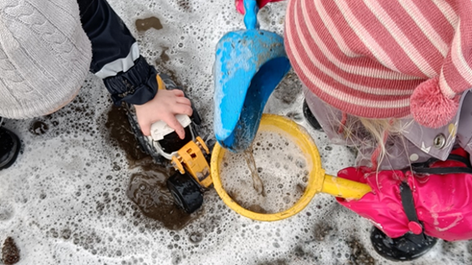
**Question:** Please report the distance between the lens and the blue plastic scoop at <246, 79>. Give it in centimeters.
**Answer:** I'd say 67.0 cm.

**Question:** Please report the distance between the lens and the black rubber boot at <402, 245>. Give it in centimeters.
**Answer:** I'd say 81.3 cm.

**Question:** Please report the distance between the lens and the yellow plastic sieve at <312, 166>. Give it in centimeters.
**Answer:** I'd say 74.9 cm.

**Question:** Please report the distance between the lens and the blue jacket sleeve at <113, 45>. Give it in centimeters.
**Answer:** I'd say 74.2 cm.

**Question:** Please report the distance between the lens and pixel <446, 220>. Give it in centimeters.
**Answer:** I'd say 70.6 cm.

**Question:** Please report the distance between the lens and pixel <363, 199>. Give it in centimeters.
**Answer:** I'd say 74.0 cm.

